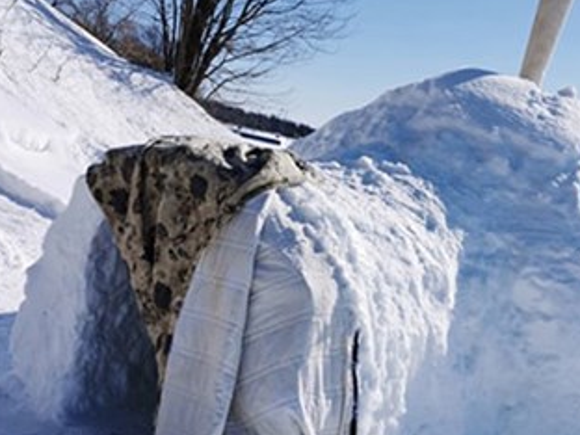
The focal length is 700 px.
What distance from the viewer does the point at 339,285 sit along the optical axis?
2.27m

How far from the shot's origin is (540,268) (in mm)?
3120

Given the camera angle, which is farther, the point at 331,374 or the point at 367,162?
the point at 367,162

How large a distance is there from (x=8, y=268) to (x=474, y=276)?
10.0 ft

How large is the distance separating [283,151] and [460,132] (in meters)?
1.31

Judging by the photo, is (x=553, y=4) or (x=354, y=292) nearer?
(x=354, y=292)

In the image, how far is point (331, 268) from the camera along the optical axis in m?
2.29

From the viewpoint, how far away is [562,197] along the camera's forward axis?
3315 mm

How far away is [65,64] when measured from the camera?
327 inches

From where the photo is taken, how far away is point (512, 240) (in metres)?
3.20

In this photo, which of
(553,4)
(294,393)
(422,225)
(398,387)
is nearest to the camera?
(294,393)

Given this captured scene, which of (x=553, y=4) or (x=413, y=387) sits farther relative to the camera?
(x=553, y=4)

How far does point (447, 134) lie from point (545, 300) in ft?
3.19

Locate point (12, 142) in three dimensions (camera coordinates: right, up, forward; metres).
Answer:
(-2.31, 0.62, 6.15)

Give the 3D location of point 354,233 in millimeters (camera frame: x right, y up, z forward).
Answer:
(229, -57, 2491)

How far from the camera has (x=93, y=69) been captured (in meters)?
8.68

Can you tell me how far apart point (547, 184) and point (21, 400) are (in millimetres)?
2558

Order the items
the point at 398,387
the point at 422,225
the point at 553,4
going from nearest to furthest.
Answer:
the point at 398,387, the point at 422,225, the point at 553,4

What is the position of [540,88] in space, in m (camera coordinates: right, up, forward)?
(1.41, 0.73, 3.93)

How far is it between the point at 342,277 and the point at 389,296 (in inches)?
13.3

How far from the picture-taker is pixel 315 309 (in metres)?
2.18

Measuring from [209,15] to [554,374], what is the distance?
382 inches

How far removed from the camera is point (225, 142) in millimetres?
2500
